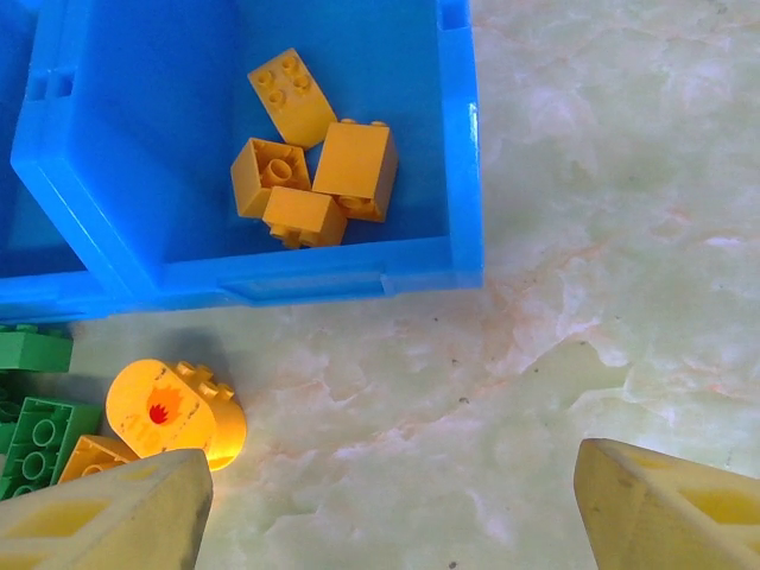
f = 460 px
- In a frame centered on the small orange-yellow lego located at [358, 166] with image x pointing right, is the x coordinate of the green brick located at [27, 349] negative or positive?
A. negative
B. positive
- A
- If the small orange-yellow lego located at [358, 166] stays put and the green brick located at [27, 349] is nudged so they separate, which way is the green brick located at [27, 349] nudged, right or left, as the camera sees it?
A. right
B. left
- B
